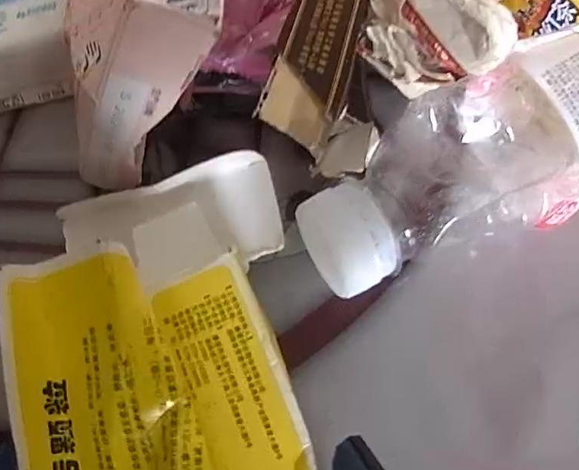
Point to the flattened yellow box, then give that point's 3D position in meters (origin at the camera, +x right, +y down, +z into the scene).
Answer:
(157,450), at (-0.027, 0.046, 0.090)

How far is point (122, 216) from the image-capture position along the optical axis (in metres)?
0.13

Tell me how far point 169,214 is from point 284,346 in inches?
2.10

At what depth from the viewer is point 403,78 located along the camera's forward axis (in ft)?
0.54

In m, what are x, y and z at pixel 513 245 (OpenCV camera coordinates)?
(0.088, 0.000, 0.169)

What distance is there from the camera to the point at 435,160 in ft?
0.47

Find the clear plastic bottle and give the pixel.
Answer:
(499, 145)

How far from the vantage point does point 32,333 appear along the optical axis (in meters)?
0.09

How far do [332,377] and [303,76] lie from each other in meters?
0.09

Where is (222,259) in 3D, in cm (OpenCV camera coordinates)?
(-1.8, 0.7, 12.7)

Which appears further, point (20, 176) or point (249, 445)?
point (20, 176)

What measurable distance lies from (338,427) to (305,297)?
42 mm

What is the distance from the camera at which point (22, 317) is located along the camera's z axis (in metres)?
0.10

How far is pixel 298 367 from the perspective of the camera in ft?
0.46

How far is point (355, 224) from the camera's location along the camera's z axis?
0.13 metres

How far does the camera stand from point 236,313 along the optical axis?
12.2 centimetres

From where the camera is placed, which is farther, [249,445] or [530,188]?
[530,188]

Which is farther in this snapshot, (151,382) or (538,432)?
(538,432)

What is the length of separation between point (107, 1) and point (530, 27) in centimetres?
14.6
